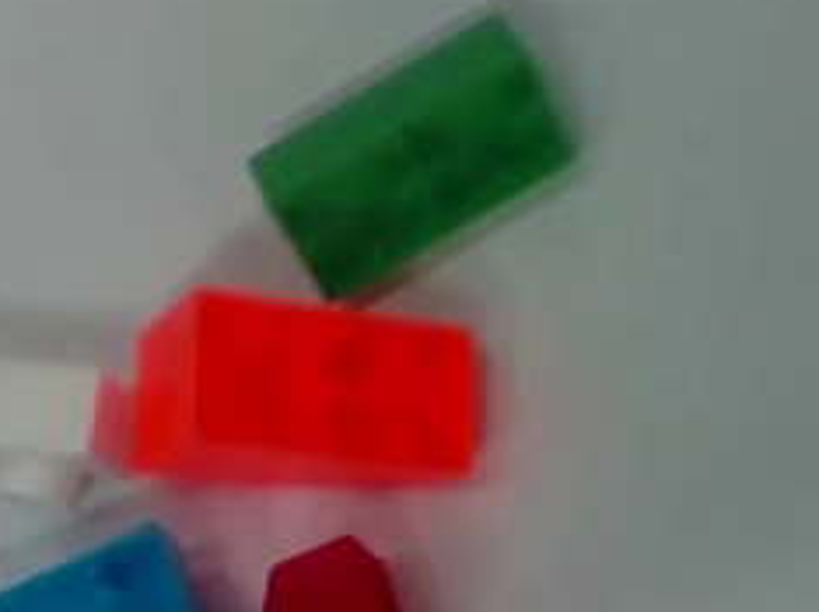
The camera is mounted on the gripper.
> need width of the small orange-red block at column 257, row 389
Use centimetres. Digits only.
1.8
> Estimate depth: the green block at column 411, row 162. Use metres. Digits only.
0.226
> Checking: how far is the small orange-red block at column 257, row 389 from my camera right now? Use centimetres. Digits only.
21.6
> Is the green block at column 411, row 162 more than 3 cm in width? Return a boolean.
false
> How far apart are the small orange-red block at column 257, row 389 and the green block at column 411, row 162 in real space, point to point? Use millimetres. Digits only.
31
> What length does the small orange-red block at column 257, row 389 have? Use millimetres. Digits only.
36
